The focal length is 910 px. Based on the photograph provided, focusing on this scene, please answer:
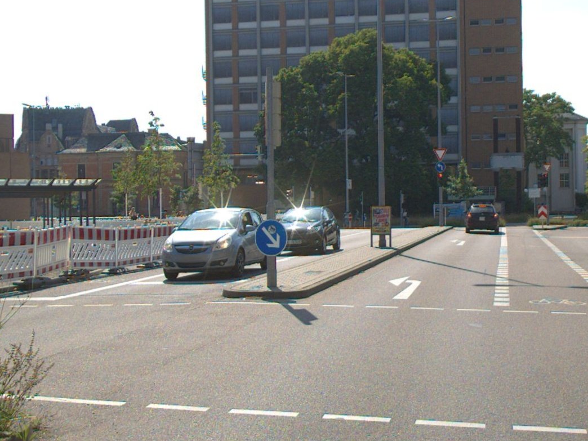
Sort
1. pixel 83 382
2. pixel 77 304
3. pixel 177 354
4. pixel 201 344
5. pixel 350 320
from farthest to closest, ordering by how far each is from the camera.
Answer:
pixel 77 304 → pixel 350 320 → pixel 201 344 → pixel 177 354 → pixel 83 382

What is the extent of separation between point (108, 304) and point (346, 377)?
7.55 metres

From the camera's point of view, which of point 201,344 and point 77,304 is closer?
point 201,344

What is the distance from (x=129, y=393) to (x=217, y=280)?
1136 centimetres

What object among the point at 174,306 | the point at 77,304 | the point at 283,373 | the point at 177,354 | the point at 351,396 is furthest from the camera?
the point at 77,304

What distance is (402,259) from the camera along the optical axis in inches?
970

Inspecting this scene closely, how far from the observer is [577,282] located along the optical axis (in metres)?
17.8

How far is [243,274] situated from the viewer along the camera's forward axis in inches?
774

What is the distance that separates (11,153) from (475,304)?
4141 centimetres

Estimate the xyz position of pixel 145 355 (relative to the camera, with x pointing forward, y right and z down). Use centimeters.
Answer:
(939, -152, 132)

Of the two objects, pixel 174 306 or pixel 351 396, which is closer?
pixel 351 396

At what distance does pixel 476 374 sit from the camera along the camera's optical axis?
330 inches

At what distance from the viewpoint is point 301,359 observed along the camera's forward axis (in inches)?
364

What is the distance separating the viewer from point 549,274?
1989 centimetres

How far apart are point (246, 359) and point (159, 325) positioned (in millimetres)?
3046

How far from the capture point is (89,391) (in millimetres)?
7529

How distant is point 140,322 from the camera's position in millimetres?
12234

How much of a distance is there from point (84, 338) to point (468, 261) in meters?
15.6

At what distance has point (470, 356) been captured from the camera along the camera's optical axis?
9.41 meters

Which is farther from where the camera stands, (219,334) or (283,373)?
(219,334)

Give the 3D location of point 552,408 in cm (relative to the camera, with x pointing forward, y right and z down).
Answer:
(695, 198, 137)

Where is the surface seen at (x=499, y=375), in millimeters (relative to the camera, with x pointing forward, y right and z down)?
(8219, 1867, 1340)

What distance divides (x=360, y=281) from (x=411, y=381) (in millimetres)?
10018
